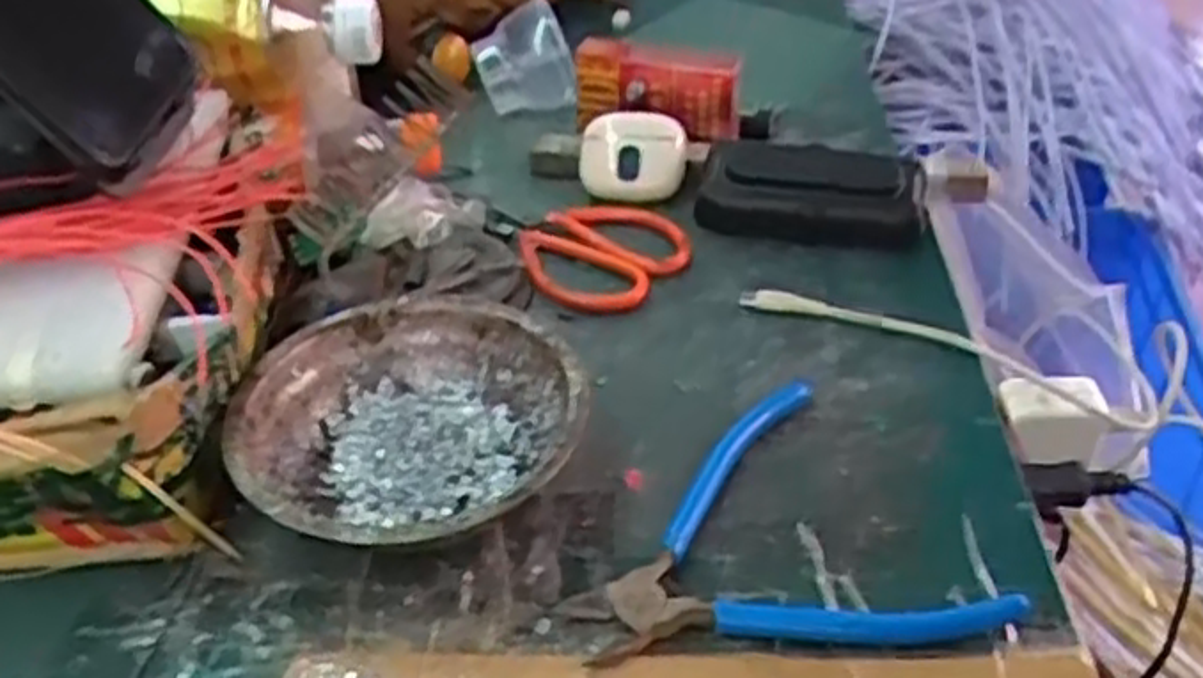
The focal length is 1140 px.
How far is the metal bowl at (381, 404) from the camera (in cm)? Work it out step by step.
Edge pixels: (223, 462), (585, 381)
Real size ≈ 13.9 cm
Size in pixels = √((585 - 223)² + (462 - 381)²) = 371 px
Distance from the camera = focal length × real size / size in pixels = 1140 × 13.9 / 371 = 42.7 cm
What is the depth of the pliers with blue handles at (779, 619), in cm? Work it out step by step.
Edge pixels: (621, 622), (1029, 598)
Real size ≈ 13.9 cm
Size in pixels = √((1029 - 621)² + (622 - 598)²) = 409 px
Distance from the camera = focal length × real size / size in pixels = 1140 × 13.9 / 409 = 38.7 cm
